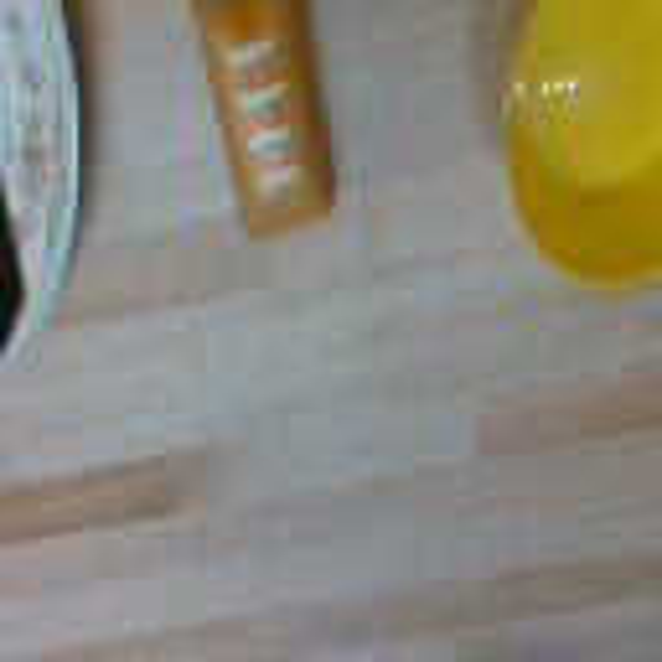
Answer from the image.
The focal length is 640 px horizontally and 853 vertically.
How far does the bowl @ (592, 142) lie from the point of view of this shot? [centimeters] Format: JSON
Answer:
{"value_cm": 33.8}
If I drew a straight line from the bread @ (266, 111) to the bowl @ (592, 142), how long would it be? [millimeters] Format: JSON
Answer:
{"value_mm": 170}
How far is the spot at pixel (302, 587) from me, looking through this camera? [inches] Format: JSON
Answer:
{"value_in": 17.4}
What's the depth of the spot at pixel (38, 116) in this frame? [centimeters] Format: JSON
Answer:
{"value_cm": 33.5}
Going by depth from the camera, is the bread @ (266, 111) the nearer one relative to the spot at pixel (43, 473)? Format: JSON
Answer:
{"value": true}
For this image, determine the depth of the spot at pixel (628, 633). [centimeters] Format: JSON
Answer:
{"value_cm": 45.0}
